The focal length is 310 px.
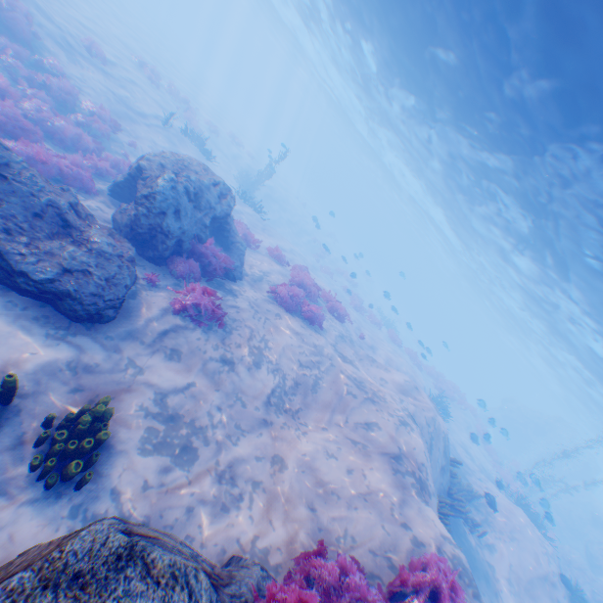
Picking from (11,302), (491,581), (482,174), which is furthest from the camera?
(482,174)

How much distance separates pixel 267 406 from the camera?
7.91 m

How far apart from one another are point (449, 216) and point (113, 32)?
108ft

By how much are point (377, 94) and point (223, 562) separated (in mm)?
31417

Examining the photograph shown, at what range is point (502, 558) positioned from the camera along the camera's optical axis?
528 inches

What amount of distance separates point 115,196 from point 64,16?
1465 centimetres

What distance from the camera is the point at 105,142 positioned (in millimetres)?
13841

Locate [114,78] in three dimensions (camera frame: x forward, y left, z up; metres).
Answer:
(17.59, 10.60, 12.59)

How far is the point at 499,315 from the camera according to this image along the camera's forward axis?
4840 centimetres

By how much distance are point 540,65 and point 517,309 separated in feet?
104

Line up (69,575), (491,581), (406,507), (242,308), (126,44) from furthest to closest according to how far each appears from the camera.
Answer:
(126,44)
(491,581)
(242,308)
(406,507)
(69,575)

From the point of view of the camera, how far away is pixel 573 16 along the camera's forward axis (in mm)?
8041

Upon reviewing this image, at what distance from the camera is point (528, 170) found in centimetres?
1462

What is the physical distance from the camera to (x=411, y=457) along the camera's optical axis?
27.8ft

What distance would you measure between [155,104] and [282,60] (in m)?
61.9

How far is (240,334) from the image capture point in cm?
869

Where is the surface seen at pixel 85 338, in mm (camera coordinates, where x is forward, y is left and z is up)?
(5881, 4073, -692)

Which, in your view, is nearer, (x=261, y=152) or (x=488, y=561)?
(x=488, y=561)

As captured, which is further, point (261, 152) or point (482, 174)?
point (261, 152)

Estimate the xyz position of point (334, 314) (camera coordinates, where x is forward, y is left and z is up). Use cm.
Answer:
(1642, -171, -69)

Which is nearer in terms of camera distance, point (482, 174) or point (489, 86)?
point (489, 86)

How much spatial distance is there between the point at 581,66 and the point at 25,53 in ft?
62.2

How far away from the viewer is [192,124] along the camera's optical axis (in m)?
25.0
